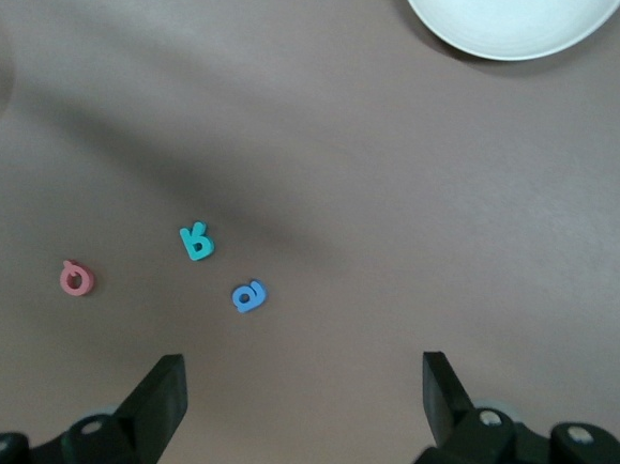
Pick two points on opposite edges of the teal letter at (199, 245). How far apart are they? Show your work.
Actual span ≈ 3.3 cm
Edge pixels: (191, 227), (204, 257)
Span in the image = sqrt((204 - 191)^2 + (257 - 227)^2) = 33 px
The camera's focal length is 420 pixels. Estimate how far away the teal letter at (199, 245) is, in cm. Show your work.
Distance from the camera = focal length * actual span / span in the image = 420 * 3.3 / 33 = 42.0 cm
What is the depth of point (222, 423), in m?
0.43
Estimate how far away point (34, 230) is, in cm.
43.8
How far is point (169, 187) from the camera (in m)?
0.42
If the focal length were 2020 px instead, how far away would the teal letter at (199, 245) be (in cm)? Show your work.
Distance from the camera = focal length * actual span / span in the image = 2020 * 3.3 / 33 = 202.0 cm
